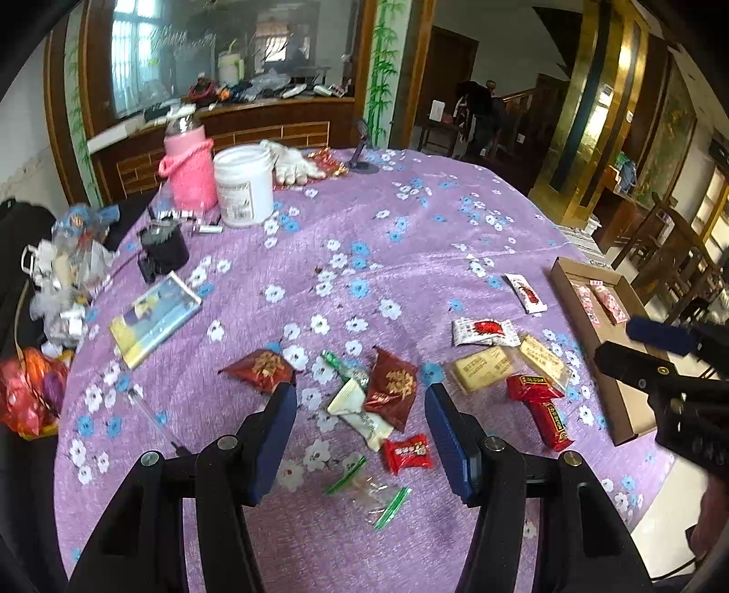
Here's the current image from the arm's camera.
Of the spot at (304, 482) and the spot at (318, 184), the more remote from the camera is the spot at (318, 184).
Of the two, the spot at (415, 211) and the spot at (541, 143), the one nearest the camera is the spot at (415, 211).
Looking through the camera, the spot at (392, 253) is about 358 millimeters away.
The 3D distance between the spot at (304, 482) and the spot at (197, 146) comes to 448 millimeters.
